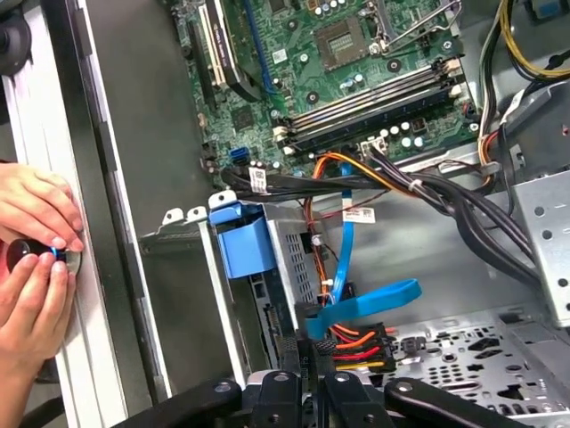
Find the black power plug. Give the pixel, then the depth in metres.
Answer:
(379,348), 0.180 metres

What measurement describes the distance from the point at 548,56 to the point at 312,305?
291 mm

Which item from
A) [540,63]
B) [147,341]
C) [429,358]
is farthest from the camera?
[540,63]

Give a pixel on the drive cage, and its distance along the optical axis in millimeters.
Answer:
(178, 285), 264 millimeters

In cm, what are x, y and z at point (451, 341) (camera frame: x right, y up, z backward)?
(13.1, -9.6, -27.3)

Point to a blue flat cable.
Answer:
(366, 300)

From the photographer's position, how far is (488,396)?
0.182m

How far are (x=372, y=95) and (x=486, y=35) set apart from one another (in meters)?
0.103

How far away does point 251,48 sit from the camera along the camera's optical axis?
0.317 m

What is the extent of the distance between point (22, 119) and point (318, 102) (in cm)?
42.2

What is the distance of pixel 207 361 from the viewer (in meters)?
0.264

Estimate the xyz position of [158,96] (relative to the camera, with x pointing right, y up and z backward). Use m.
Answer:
(-0.105, 0.102, -0.297)

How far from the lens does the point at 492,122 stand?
27.9 centimetres

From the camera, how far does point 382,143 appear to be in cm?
28.4

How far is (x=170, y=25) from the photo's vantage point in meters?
0.370

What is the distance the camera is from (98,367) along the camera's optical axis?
0.431 m

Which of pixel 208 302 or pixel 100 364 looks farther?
pixel 100 364

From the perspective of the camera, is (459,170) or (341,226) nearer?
(459,170)

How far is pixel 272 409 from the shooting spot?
0.301ft

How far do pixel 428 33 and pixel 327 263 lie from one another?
0.208 m
